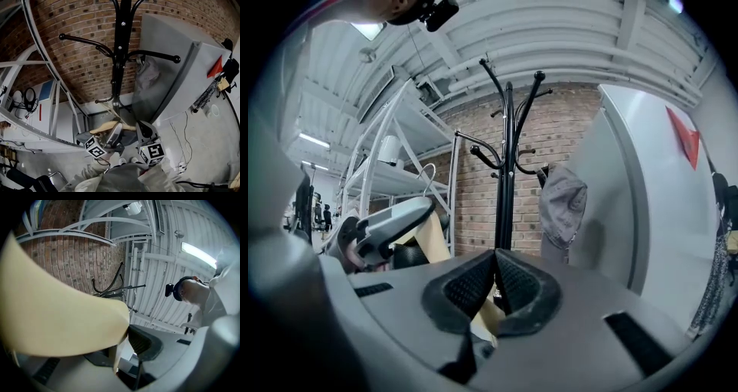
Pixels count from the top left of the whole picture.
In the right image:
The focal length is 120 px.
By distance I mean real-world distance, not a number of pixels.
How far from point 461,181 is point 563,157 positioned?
82.2 centimetres

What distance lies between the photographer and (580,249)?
0.40 m

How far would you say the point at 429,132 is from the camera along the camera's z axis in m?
0.82

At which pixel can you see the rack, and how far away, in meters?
[506,176], 0.326 meters

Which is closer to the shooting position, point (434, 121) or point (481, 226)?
point (481, 226)

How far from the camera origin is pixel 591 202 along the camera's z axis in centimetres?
34.6

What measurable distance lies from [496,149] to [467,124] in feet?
1.60

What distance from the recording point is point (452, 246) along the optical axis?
79.8 centimetres

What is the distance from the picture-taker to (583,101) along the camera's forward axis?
74.0cm

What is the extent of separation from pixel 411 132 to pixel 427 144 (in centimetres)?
20.9

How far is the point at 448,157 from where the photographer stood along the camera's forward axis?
107.7cm

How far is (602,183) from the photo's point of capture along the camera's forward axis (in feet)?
0.91

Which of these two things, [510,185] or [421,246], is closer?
[421,246]

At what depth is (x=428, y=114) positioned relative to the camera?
126.0 cm

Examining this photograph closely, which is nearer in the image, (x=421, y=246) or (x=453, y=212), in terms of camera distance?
(x=421, y=246)

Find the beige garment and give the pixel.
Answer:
(485, 314)

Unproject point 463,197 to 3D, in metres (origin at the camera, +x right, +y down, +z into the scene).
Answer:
(-0.261, 0.027, 0.943)

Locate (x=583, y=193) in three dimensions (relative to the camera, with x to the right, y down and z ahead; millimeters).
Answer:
(201, 0, 225)

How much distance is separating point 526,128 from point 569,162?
20.52 inches
